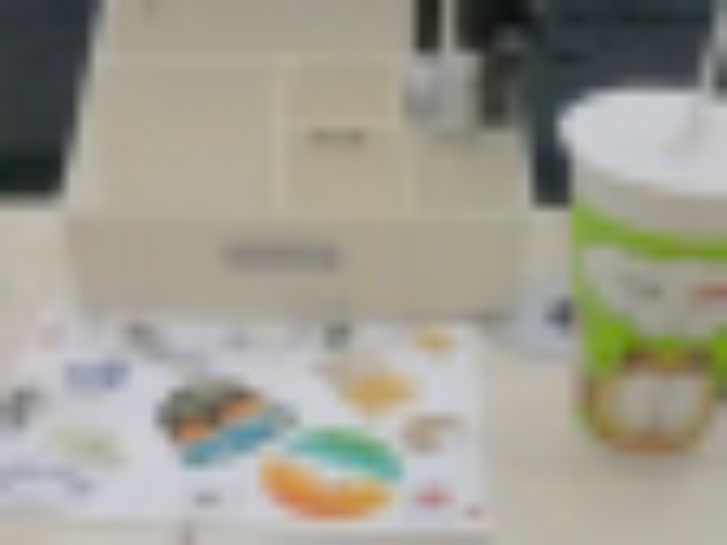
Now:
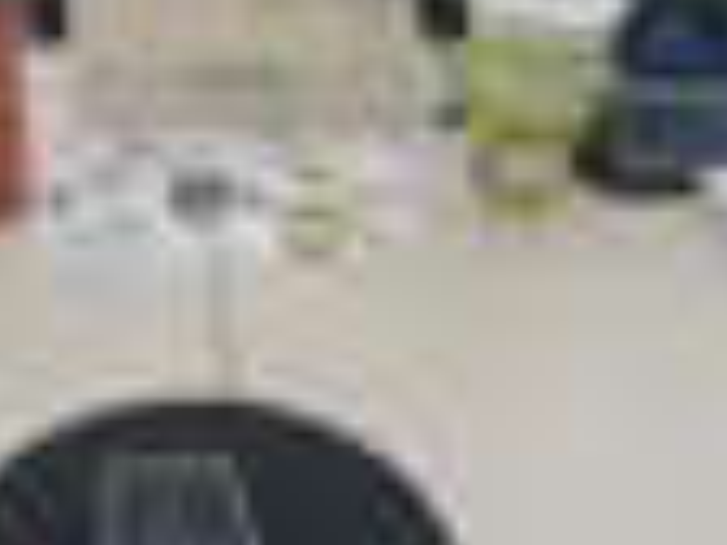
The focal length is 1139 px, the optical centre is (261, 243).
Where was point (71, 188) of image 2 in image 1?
[43, 390]
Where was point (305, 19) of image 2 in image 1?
[378, 176]
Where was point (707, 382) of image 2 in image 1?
out of view
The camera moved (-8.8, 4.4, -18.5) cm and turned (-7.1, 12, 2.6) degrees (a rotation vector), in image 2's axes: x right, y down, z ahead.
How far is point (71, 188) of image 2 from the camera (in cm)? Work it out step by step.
Match in image 1: (43, 390)
Lens distortion: small
With the camera's turn undone = (43, 390) rotated by (7.1, -12, -2.6) degrees = (-211, 268)
Parallax in x = -211 - 71 = -282 px
Pixels from centre = -211 - 261 = -472 px
Depth = (focal length * move right - pixels from centre * move ahead) / parallax = (1139 * (-8.8) - (-472) * (-18.5)) / (-282) = (-10023.2 - 8732) / (-282) = -18755.2 / (-282) = 66.5 cm
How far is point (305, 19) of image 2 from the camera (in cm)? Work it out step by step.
Match in image 1: (378, 176)
Lens distortion: small
With the camera's turn undone = (378, 176) rotated by (7.1, -12, -2.6) degrees = (132, 32)
Parallax in x = 132 - 305 = -173 px
Pixels from centre = 132 - 261 = -129 px
Depth = (focal length * move right - pixels from centre * move ahead) / parallax = (1139 * (-8.8) - (-129) * (-18.5)) / (-173) = (-10023.2 - 2386.5) / (-173) = -12409.7 / (-173) = 71.7 cm
